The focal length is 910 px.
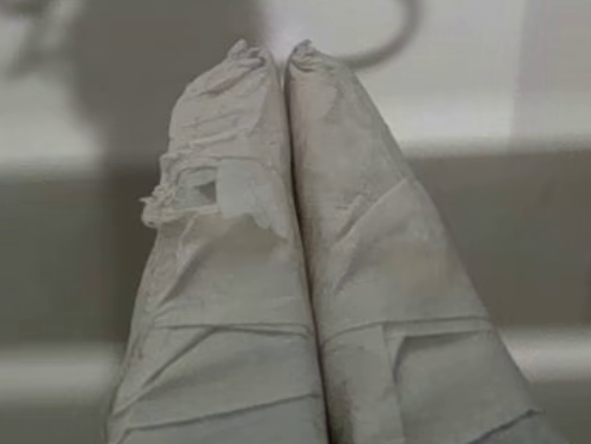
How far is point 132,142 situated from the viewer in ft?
1.627

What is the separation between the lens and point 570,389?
0.382m

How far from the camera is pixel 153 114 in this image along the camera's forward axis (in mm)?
491

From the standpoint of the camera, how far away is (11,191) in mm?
478

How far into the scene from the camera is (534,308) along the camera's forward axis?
416 mm

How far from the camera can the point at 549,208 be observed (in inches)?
18.66

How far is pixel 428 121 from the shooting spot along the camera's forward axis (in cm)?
50.7
